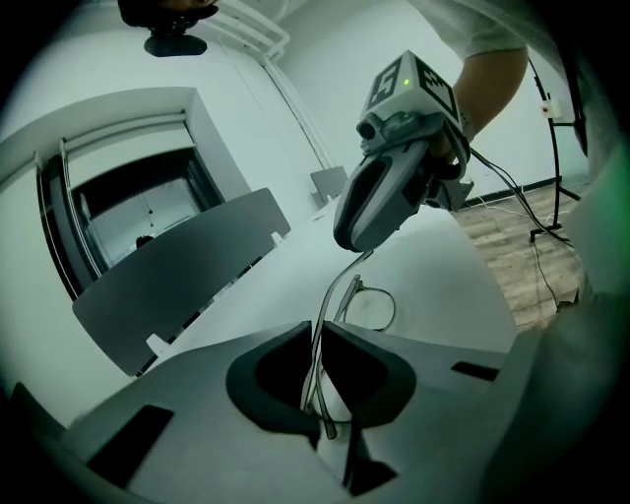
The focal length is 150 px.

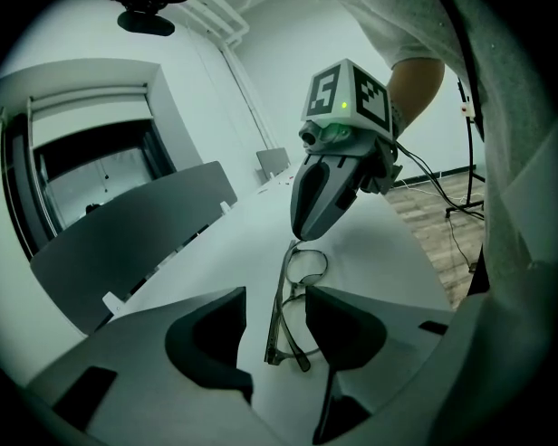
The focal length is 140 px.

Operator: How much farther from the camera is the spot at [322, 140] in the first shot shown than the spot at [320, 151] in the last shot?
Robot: 131 centimeters.
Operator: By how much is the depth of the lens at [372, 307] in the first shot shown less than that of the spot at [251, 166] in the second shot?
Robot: 98 centimeters.
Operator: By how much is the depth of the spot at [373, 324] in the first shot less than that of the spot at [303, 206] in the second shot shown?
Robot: 4 centimeters.
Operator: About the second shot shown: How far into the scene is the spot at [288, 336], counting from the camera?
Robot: 10 centimeters.
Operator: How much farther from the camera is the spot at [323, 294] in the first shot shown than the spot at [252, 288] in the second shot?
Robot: 5 centimeters.
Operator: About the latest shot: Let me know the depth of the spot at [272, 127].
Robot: 156 centimeters.
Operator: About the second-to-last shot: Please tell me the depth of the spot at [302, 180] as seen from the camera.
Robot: 112 centimeters.
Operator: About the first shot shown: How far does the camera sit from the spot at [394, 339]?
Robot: 7 centimeters.
